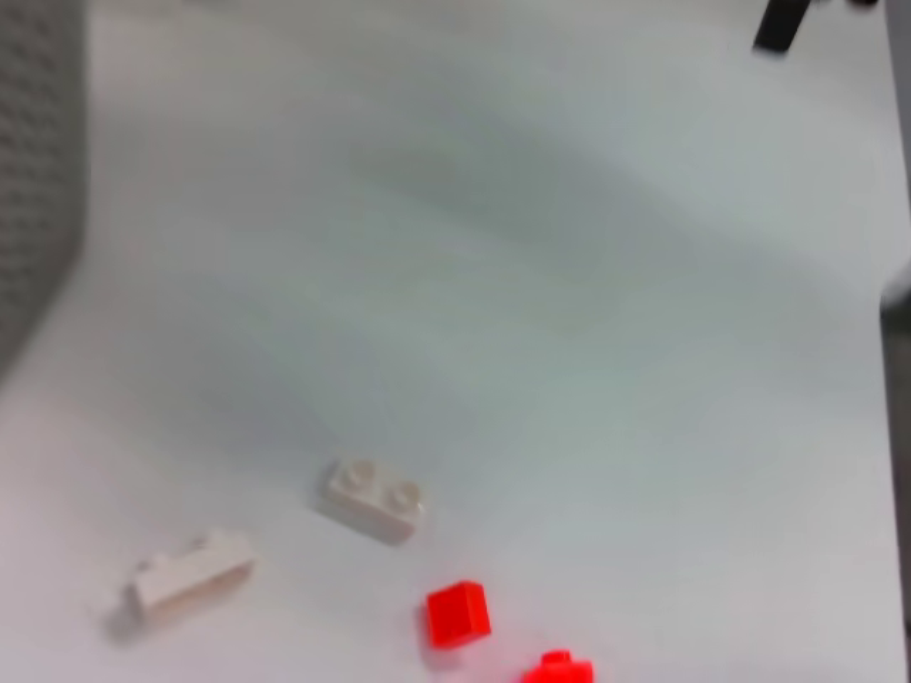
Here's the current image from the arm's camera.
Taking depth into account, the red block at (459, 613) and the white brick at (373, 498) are 2 inches apart.
